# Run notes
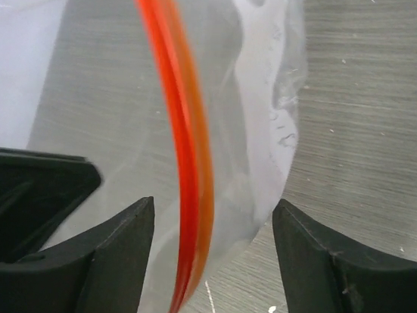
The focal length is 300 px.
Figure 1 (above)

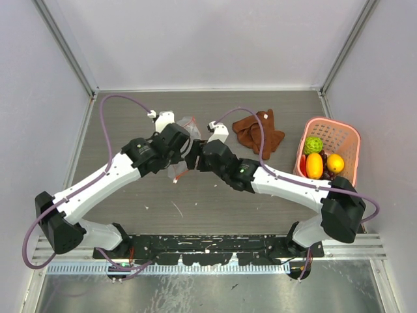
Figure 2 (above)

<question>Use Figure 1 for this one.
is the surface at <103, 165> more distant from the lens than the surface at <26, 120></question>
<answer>Nope.</answer>
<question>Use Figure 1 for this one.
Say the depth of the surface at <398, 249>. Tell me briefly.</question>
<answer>Roughly 24.4 centimetres from the viewpoint.</answer>
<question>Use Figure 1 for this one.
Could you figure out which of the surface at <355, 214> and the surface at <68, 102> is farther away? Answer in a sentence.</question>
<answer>That's the surface at <68, 102>.</answer>
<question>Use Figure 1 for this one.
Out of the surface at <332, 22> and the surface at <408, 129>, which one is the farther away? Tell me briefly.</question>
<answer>Probably the surface at <332, 22>.</answer>
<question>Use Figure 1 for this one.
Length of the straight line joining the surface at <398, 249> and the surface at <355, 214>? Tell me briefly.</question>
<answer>About 4.4 centimetres, straight-line.</answer>
